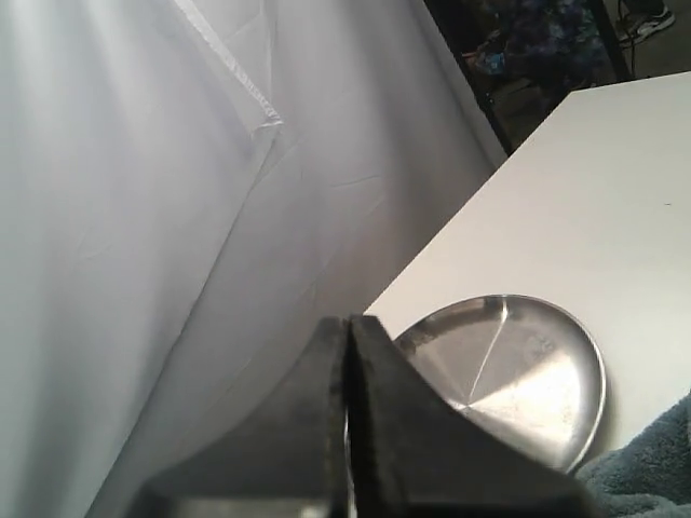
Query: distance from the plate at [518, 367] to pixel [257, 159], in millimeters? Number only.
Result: 767
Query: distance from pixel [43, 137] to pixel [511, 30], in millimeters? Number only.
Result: 1851
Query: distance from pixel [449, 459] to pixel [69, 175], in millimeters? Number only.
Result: 995
